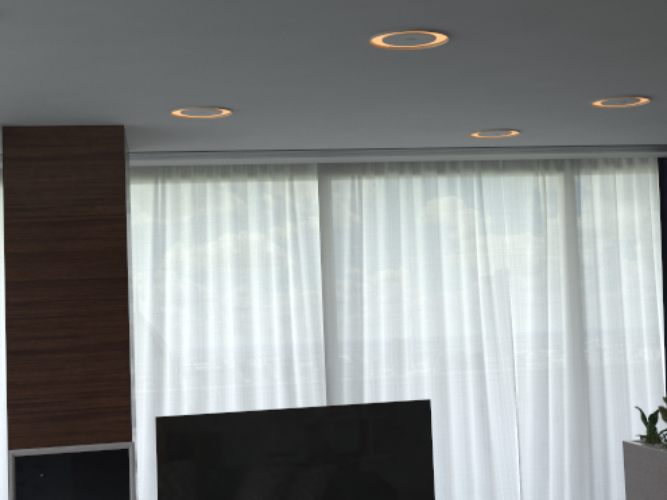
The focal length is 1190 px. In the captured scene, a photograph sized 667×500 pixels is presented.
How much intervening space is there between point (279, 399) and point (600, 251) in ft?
6.88

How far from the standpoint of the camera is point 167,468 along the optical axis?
5.29 meters

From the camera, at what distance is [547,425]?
22.5ft

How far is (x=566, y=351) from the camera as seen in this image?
7.00m

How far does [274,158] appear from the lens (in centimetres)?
646

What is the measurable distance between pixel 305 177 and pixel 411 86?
234 centimetres

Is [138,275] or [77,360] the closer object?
[77,360]

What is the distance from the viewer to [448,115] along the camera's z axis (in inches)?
205

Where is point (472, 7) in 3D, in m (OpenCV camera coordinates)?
(0.40, -0.69, 3.36)

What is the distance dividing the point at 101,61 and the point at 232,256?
292cm

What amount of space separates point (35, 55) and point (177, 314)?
300 centimetres

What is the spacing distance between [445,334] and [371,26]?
3.55 m

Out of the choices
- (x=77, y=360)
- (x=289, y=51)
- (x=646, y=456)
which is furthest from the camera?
(x=646, y=456)

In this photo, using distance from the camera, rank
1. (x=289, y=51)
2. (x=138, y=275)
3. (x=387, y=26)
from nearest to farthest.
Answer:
(x=387, y=26) → (x=289, y=51) → (x=138, y=275)

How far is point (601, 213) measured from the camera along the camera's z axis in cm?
706

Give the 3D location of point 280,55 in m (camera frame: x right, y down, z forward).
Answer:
(-0.17, -0.64, 3.93)

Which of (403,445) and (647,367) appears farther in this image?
(647,367)

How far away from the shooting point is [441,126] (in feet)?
18.1

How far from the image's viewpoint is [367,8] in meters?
3.34

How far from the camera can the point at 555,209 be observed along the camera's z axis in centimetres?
698

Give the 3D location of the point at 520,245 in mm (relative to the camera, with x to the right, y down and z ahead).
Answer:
(1103, -24, 6944)

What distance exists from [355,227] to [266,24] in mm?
3319

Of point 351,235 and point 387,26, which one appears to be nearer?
point 387,26
